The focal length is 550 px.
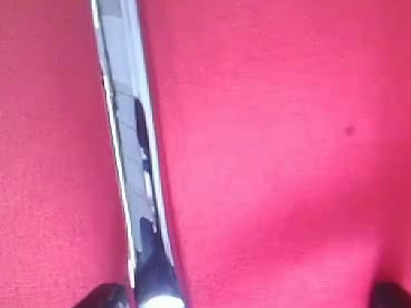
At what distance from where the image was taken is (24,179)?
126 mm

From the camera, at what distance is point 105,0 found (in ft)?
0.382

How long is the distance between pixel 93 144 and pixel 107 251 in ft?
0.078

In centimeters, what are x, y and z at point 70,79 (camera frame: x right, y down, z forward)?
(-2.9, -1.6, 12.1)

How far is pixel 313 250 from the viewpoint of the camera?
117mm

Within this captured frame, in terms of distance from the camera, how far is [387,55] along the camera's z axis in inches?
4.30

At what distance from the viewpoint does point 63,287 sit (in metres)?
0.127

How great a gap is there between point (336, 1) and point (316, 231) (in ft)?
0.155

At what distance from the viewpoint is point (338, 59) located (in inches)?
4.36

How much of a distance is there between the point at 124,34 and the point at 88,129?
0.071 ft

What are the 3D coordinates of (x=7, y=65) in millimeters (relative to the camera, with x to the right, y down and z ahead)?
(-42, -19, 123)

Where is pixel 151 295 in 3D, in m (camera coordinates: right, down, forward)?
(-0.012, 0.031, 0.122)

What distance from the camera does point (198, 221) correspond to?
0.394ft

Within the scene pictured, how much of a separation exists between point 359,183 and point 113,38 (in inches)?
2.33

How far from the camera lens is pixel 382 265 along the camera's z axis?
0.376ft

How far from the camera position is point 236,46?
0.114 m

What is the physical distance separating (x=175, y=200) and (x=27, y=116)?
0.121 feet
